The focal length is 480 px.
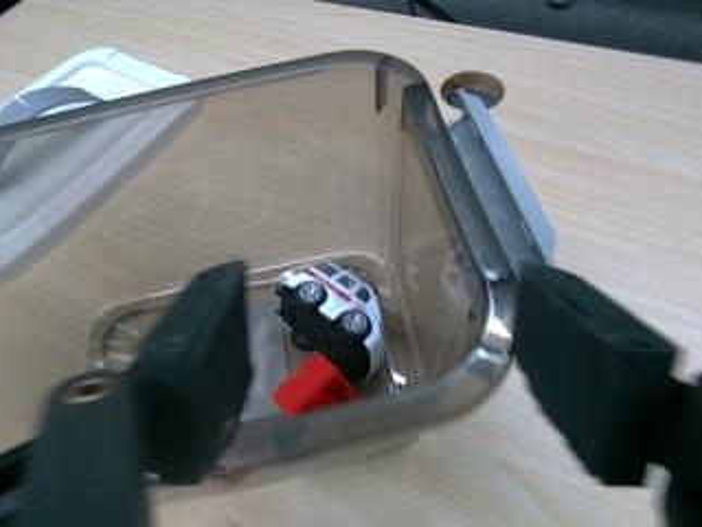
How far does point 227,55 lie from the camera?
0.446 meters

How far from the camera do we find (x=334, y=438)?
4.81 inches

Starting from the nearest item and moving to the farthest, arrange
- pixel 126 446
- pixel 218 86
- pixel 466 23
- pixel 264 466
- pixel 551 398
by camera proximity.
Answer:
pixel 126 446
pixel 551 398
pixel 264 466
pixel 218 86
pixel 466 23

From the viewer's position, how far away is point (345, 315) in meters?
0.233

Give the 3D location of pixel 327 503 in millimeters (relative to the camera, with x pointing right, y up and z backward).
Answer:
(-11, -117, -231)

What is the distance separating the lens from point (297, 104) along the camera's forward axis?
0.221m

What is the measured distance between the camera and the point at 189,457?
0.072 meters

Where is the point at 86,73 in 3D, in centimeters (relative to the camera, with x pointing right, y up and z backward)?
(-25.2, 18.1, -44.5)

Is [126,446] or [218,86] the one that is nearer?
[126,446]

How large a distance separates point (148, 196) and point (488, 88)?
27.5 centimetres

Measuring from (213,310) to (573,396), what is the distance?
0.062 meters

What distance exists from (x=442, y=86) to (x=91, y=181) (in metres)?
0.276

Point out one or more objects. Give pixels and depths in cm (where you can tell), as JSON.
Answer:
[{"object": "red brick", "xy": [314, 387], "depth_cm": 21.6}, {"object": "bin", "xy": [446, 367]}]

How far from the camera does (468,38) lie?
421mm

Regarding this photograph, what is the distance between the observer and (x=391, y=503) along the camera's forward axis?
0.229 metres

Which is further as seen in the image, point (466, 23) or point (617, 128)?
point (466, 23)

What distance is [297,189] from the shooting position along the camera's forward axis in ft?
0.878

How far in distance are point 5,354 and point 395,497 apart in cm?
25.6
